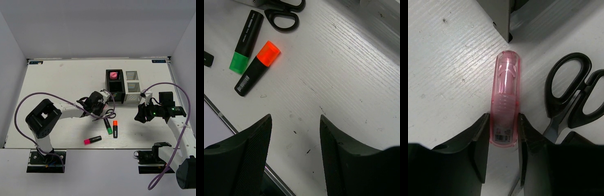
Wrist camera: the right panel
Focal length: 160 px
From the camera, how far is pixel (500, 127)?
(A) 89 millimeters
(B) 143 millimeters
(B) 143 millimeters
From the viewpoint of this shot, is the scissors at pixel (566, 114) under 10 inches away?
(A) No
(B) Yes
(B) Yes
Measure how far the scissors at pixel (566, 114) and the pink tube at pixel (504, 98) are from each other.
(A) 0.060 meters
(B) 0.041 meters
(A) 0.060 meters
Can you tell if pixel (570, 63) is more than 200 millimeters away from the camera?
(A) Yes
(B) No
(B) No
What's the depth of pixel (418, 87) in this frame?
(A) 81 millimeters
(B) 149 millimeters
(B) 149 millimeters
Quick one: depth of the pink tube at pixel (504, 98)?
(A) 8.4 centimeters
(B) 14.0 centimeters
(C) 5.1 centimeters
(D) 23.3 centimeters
(B) 14.0 centimeters
